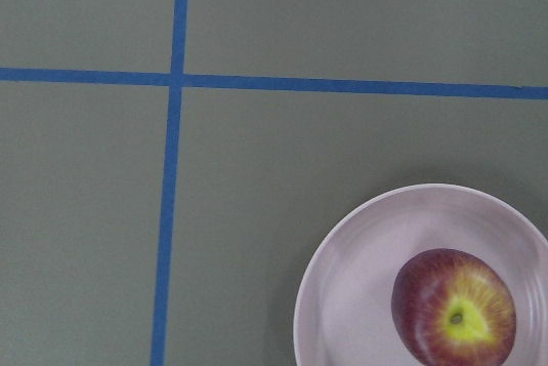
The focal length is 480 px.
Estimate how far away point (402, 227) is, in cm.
36.1
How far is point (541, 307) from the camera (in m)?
0.35
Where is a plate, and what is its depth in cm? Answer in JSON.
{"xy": [343, 327], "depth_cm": 35.5}
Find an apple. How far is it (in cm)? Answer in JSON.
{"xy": [453, 310], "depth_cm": 29.2}
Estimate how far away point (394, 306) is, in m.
0.32
